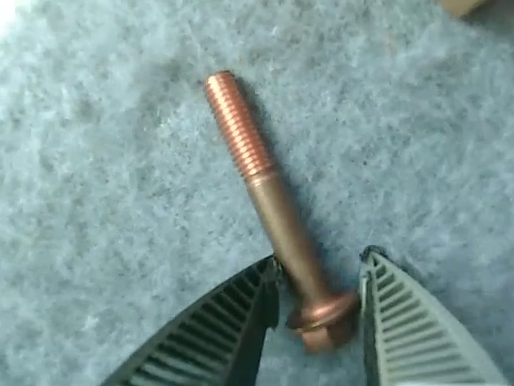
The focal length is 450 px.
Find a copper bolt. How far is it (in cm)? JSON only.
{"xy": [324, 321], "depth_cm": 12.1}
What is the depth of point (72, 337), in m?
0.140
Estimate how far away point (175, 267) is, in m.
0.134
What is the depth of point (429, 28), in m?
0.117
